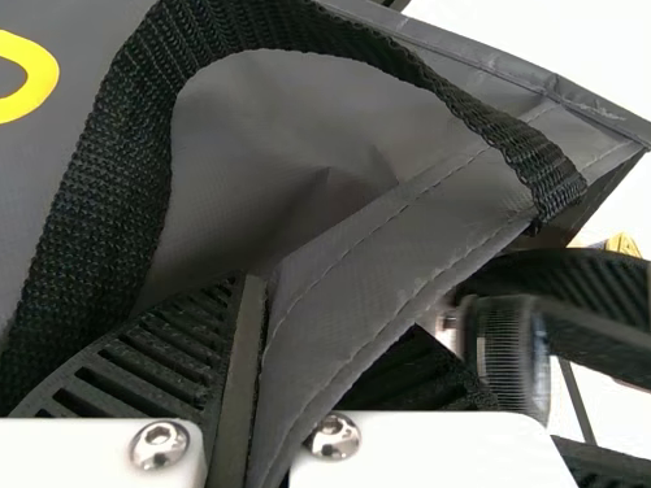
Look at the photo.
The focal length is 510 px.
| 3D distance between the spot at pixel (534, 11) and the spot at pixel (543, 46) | 7.1 cm |
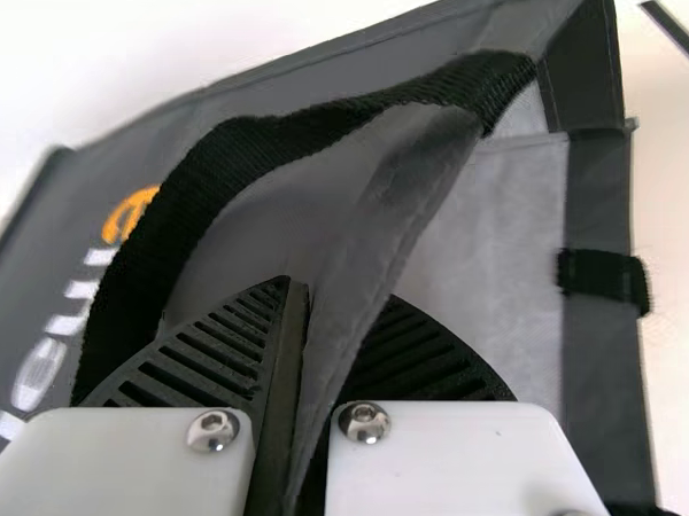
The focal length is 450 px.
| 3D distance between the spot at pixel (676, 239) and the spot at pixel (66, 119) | 55.9 cm |
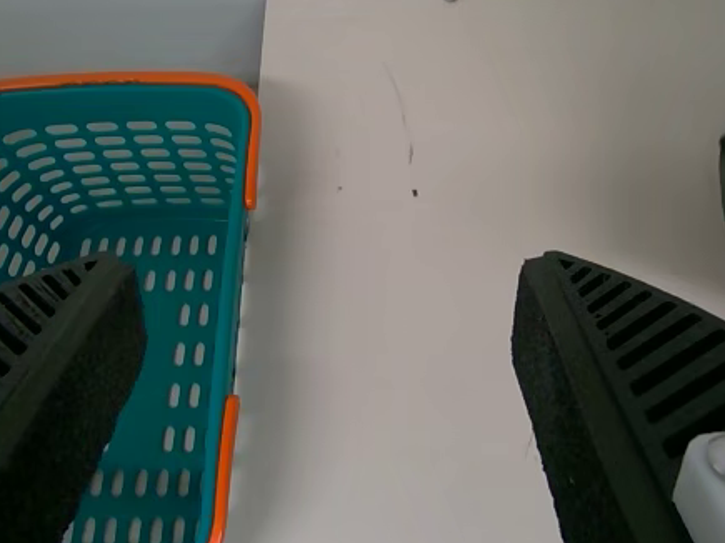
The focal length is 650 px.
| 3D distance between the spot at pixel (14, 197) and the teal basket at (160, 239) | 13.7 cm |
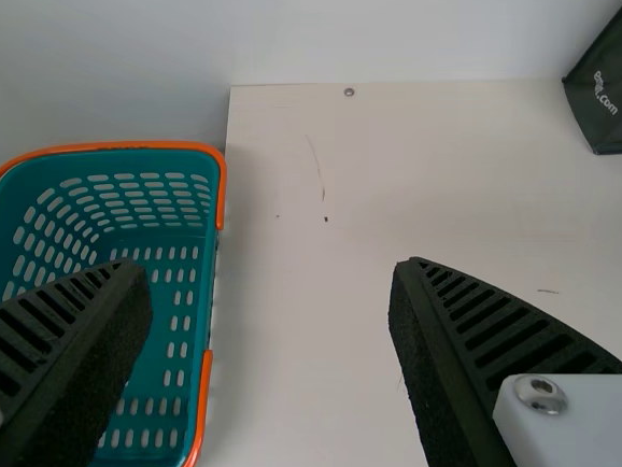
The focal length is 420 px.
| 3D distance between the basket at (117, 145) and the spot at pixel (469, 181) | 44.2 cm |
